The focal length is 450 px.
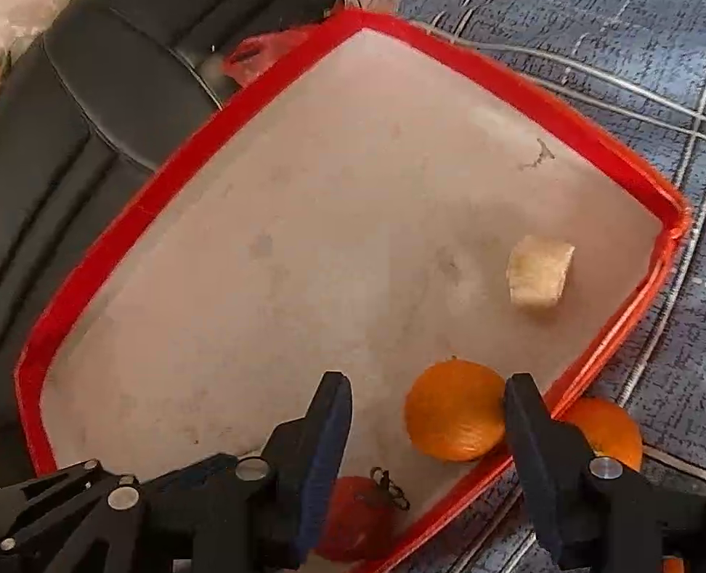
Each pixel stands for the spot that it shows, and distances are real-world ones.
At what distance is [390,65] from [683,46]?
0.504ft

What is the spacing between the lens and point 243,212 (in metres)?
0.219

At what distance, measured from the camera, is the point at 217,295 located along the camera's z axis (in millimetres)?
208

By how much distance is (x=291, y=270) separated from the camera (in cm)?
19.7

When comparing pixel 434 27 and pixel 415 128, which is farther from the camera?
pixel 434 27

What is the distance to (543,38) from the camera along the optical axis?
0.194 m

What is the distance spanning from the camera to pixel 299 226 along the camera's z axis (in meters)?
0.203

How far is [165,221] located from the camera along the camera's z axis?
0.232m

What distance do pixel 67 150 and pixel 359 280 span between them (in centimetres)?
79.0

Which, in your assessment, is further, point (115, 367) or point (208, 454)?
point (115, 367)

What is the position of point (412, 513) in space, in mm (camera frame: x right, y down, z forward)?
(18, 77, 136)

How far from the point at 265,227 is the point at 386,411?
0.104m

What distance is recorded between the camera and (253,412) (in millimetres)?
180

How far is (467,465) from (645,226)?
0.359ft

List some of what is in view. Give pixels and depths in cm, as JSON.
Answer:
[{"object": "tomato", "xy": [354, 518], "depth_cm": 12.9}, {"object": "pale fruit chunk", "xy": [539, 270], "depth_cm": 13.6}, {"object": "red-rimmed tray", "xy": [673, 213], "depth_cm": 12.3}, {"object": "orange", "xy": [455, 409], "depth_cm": 10.2}]

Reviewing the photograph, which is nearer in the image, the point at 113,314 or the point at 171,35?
the point at 113,314

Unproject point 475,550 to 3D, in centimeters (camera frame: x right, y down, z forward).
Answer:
(3.9, 9.4, 13.3)

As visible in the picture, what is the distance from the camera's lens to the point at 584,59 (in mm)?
179
